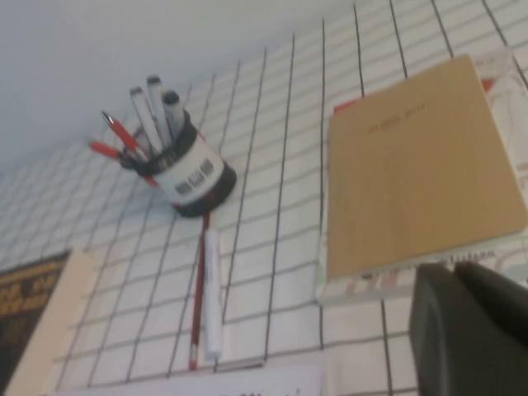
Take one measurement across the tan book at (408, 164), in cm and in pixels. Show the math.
Real span ≈ 14.1 cm
Edges: (328, 185), (501, 141)
Span in the image = √((501 - 328)² + (185 - 141)²) = 179 px
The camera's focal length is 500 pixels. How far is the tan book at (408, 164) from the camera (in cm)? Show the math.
Distance from the camera = focal length · real span / span in the image = 500 · 14.1 / 179 = 39.4 cm
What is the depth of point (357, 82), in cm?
57.8
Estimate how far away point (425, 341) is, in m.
0.107
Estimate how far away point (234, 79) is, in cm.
76.2
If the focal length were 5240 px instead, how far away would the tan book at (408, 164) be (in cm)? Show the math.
Distance from the camera = focal length · real span / span in the image = 5240 · 14.1 / 179 = 412.8 cm
